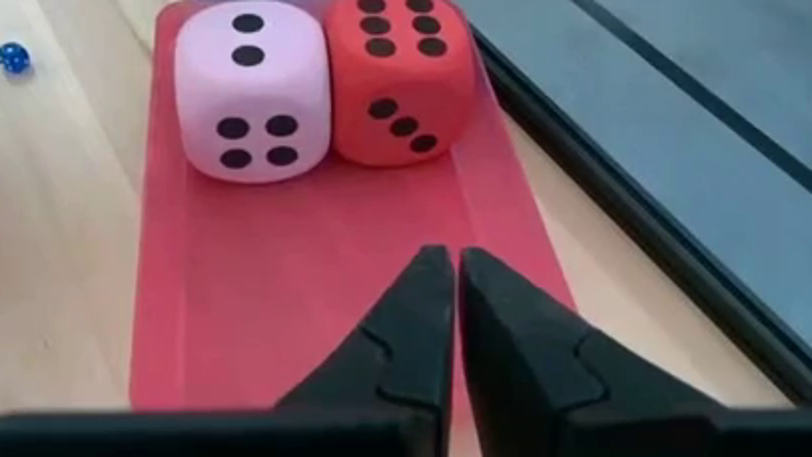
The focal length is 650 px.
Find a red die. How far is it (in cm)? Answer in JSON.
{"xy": [400, 40], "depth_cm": 35.9}
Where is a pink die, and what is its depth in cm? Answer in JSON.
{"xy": [250, 76], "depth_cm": 33.0}
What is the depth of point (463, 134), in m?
0.427
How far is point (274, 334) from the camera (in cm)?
32.9
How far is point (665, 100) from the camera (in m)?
1.798
